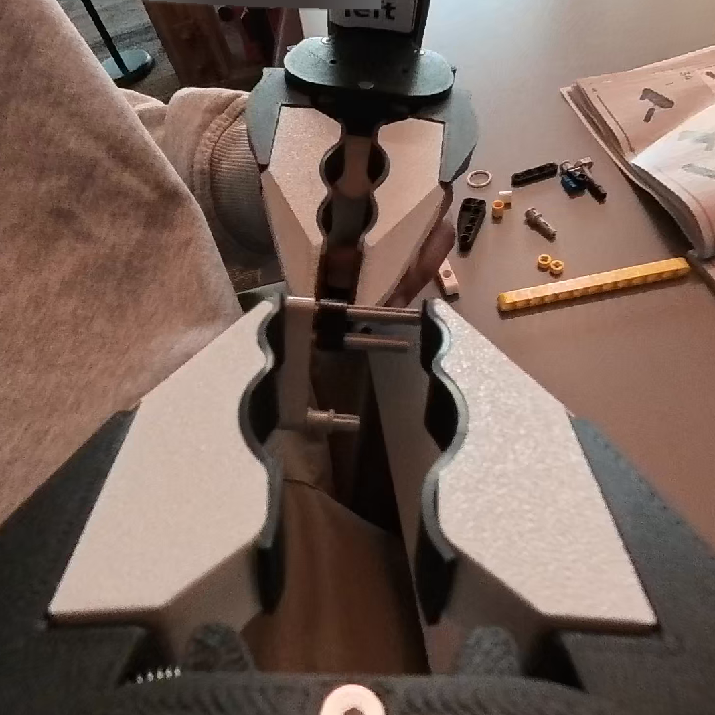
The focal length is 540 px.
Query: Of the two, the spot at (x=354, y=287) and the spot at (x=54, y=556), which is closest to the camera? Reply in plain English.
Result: Measured from the camera, the closer of the spot at (x=354, y=287) and the spot at (x=54, y=556) is the spot at (x=54, y=556).
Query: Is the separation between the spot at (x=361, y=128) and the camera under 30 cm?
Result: Yes.
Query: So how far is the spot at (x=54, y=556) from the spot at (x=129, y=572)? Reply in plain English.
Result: The estimated distance from the spot at (x=129, y=572) to the spot at (x=54, y=556) is 1.0 cm.
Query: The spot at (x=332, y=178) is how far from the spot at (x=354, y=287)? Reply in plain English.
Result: The vector from the spot at (x=354, y=287) to the spot at (x=332, y=178) has a length of 6.4 cm.
